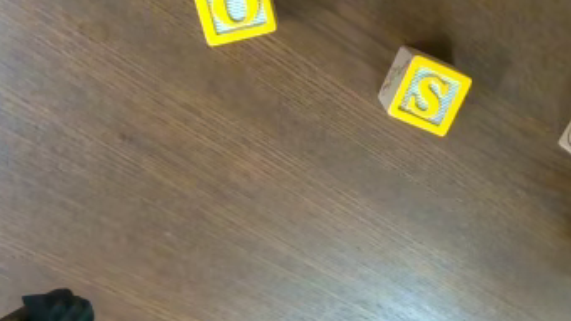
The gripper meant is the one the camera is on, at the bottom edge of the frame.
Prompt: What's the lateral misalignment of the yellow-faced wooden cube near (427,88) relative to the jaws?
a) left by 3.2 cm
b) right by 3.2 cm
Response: b) right by 3.2 cm

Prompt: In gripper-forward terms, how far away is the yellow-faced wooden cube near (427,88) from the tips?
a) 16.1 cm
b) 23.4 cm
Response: a) 16.1 cm

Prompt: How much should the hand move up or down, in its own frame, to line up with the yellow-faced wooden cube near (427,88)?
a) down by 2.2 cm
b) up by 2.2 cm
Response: a) down by 2.2 cm

